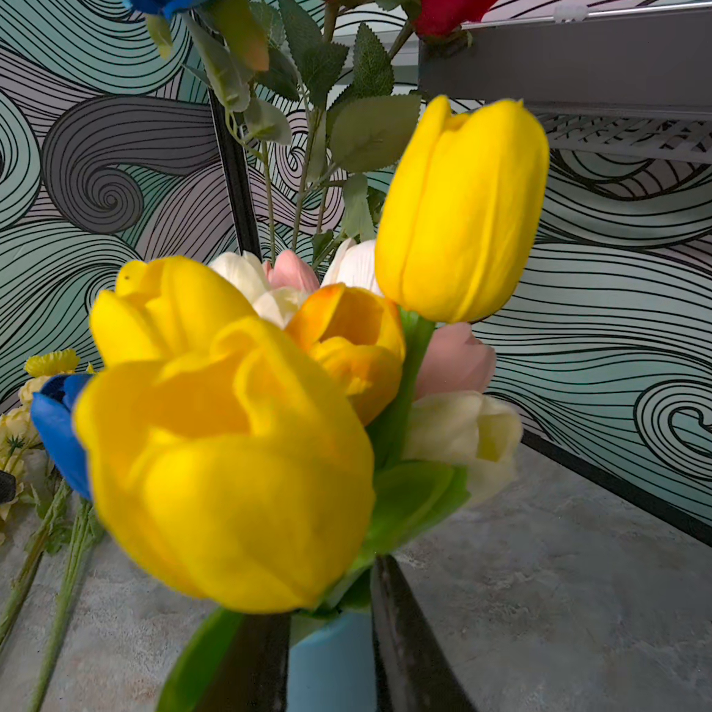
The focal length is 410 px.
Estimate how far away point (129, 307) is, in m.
0.084
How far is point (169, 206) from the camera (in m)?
0.677
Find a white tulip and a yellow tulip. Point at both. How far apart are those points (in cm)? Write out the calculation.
White tulip: at (462, 426), depth ≈ 10.5 cm
Yellow tulip: at (462, 207), depth ≈ 8.4 cm
Difference across the image ≈ 4.6 cm
Depth difference = 10.5 - 8.4 = 2.1 cm
Total distance = sqrt(difference across the image^2 + depth difference^2) = sqrt(4.6^2 + 2.1^2) = 5.1 cm
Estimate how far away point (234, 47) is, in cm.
16.1
